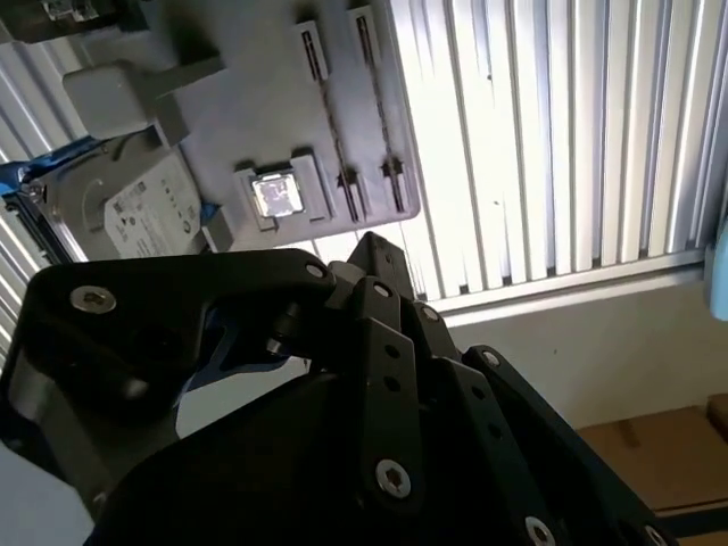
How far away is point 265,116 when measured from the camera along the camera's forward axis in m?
0.330

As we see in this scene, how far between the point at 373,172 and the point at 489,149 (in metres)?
0.092

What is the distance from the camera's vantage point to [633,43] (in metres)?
0.308

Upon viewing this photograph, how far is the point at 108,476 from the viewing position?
0.062 meters

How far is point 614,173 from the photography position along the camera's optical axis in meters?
0.357

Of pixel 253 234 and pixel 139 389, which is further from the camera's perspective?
pixel 253 234

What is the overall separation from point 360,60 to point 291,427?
0.944 ft

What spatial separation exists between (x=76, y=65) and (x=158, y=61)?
2.52 inches

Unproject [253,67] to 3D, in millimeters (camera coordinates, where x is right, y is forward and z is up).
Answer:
(-77, 313, 143)

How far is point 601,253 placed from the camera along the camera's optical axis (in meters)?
0.399

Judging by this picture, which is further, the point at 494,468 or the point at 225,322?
the point at 225,322

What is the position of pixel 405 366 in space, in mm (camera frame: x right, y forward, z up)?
(8, 90, -19)

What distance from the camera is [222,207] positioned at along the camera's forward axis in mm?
367

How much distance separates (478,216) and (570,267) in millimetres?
103

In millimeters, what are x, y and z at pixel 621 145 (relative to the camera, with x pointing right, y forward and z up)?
(200, 345, 99)

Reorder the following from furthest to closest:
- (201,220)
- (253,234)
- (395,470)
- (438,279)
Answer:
1. (438,279)
2. (253,234)
3. (201,220)
4. (395,470)

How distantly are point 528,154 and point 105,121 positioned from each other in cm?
28.8

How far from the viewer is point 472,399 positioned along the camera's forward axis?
0.289 feet

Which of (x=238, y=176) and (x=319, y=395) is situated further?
(x=238, y=176)

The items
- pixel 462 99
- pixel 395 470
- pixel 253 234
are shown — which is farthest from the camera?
pixel 253 234

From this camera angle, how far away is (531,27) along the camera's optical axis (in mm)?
304

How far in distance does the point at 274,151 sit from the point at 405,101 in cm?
10.5

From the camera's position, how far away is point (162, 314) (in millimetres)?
77
